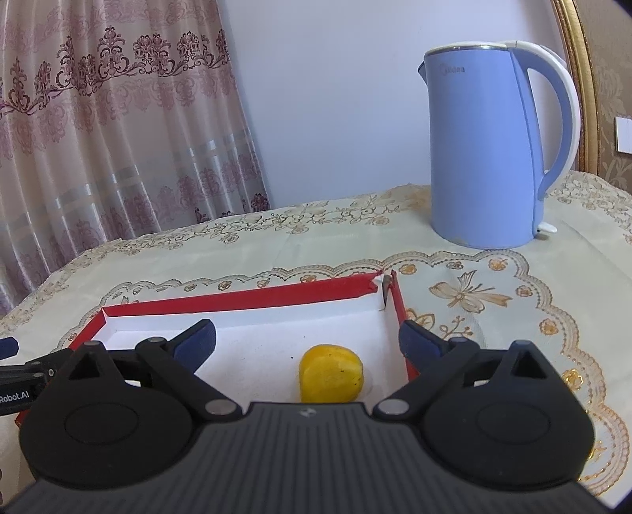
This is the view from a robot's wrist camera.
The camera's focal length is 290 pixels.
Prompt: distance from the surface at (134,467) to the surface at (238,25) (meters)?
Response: 1.385

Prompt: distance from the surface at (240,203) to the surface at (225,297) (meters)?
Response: 1.104

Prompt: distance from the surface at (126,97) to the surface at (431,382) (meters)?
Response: 1.108

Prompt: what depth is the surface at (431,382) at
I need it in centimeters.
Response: 6.5

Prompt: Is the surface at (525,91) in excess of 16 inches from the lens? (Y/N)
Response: N

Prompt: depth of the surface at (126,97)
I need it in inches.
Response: 30.1

